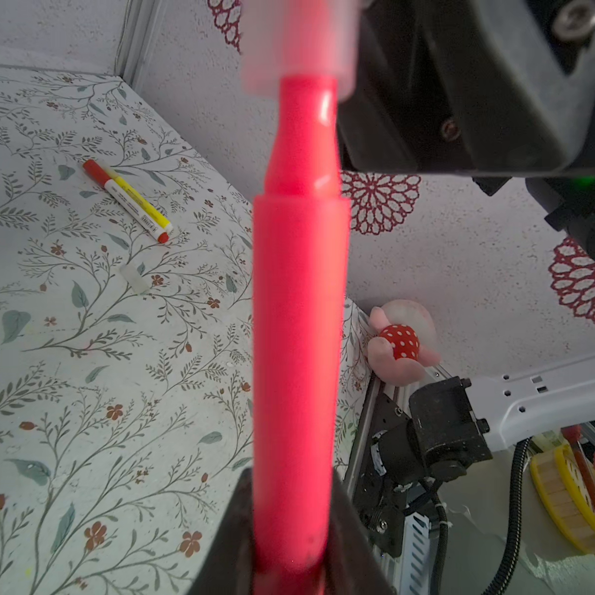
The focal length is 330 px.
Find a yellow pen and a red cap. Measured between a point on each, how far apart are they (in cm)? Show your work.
Yellow pen: at (133, 193), depth ≈ 46.3 cm
Red cap: at (89, 166), depth ≈ 44.9 cm
Offset in the image plane ≈ 5.9 cm
Depth offset = 46.3 − 44.9 = 1.4 cm
Distance = √(offset in the image plane² + depth offset²) = √(5.9² + 1.4²) = 6.1 cm
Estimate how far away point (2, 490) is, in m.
0.23
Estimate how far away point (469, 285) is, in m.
0.62
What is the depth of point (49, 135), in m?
0.46
